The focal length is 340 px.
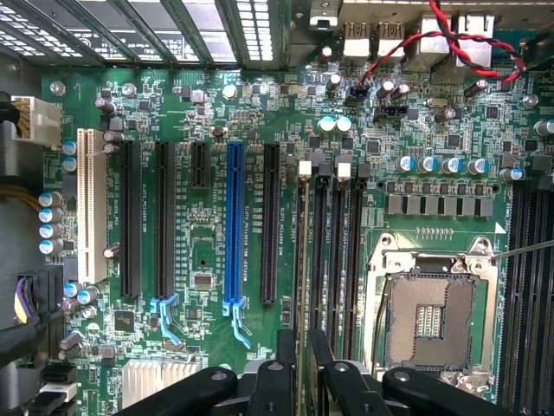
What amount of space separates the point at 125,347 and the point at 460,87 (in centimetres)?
25.2

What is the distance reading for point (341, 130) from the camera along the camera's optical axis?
189mm

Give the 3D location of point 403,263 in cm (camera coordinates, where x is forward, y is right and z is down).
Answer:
(19.8, 7.4, 3.0)

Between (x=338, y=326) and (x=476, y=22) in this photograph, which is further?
(x=338, y=326)

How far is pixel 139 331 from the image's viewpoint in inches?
8.14

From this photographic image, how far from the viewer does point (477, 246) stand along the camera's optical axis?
0.199 meters

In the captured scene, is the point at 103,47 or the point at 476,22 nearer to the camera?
the point at 476,22

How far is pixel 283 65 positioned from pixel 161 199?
102 millimetres

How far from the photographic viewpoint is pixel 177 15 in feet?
0.452

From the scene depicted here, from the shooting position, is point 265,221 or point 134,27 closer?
point 134,27

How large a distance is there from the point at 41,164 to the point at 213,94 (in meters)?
0.110

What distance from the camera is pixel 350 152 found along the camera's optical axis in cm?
19.8

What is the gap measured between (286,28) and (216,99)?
0.064 m

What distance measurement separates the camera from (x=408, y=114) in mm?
195

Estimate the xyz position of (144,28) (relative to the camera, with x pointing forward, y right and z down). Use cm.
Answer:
(15.0, -5.8, -8.2)

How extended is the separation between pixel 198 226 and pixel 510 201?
0.183 meters

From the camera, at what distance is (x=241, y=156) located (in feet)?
0.629

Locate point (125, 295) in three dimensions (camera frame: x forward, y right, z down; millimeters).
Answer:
(197, -88, 48)

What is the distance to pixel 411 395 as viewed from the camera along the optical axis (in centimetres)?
8.6

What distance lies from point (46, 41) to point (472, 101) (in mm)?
228

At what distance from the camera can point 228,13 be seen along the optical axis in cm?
13.3
